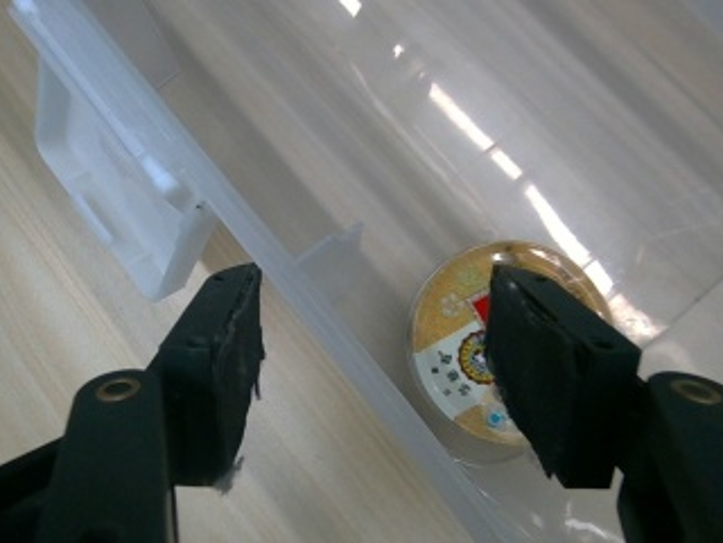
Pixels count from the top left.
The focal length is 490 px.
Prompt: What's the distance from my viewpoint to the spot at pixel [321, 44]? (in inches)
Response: Approximately 8.5in.

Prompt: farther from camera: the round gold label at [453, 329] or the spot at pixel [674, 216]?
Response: That would be the spot at pixel [674, 216].

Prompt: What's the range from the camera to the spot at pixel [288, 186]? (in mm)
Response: 205mm from the camera.

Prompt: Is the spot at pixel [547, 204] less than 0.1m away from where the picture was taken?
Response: no

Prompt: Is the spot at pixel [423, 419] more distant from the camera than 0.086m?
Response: yes

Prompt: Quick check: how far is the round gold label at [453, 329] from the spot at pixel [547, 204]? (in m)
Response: roughly 0.075m

